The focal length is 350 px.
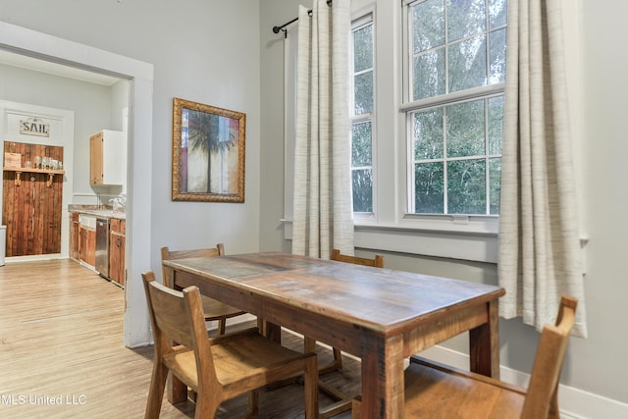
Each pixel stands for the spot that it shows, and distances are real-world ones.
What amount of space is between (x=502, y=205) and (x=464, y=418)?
1.18 metres

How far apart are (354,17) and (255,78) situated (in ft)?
3.87

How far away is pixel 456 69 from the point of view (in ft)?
7.27

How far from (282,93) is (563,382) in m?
2.90

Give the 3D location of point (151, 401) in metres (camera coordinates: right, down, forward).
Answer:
(-0.63, 0.75, 1.38)

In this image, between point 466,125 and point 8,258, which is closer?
point 466,125

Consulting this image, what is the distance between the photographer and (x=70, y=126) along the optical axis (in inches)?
255

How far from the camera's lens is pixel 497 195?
6.71ft

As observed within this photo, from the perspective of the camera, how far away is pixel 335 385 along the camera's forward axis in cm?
207

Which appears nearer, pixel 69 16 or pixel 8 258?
pixel 69 16

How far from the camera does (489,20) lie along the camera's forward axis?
2074 mm

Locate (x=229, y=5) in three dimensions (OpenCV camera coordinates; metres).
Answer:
(-0.78, -1.87, 3.25)

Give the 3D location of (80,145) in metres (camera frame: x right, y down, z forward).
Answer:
(-4.37, -1.20, 6.63)

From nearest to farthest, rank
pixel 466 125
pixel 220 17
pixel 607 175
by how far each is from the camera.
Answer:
pixel 607 175
pixel 466 125
pixel 220 17

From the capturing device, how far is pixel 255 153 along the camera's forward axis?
11.4 ft

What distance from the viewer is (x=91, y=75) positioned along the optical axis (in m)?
6.22

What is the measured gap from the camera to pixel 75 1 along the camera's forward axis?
2406 mm

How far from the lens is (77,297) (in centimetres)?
396

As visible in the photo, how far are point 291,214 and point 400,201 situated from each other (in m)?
1.09

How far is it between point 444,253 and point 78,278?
501 cm

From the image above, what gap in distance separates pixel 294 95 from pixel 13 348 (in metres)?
2.89

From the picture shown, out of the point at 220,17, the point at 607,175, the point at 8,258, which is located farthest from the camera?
the point at 8,258

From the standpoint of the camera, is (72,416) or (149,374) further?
(149,374)
